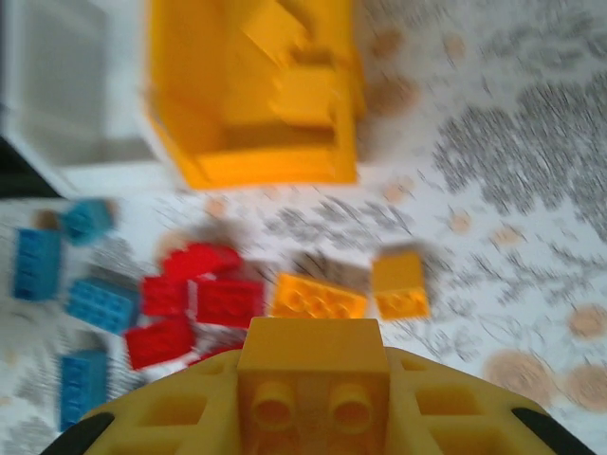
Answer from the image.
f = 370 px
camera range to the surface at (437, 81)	24.9 cm
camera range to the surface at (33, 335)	34.7 cm
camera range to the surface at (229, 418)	6.2 cm
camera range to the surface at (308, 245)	27.1 cm
